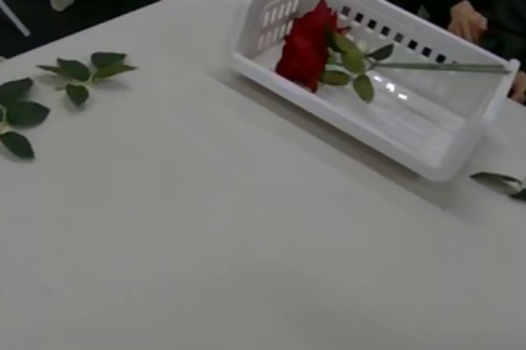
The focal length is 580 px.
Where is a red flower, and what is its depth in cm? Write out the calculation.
Position in the image: (309, 43)
Edges: (287, 35), (327, 49)
Size in pixels = √((327 − 287)² + (49 − 35)²) = 42 px
Actual size ≈ 6.3 cm
Distance from the camera = focal length × actual size / size in pixels = 580 × 6.3 / 42 = 87.0 cm
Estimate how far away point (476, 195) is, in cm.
79.3
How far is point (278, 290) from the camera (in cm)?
56.9
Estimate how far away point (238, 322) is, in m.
0.53
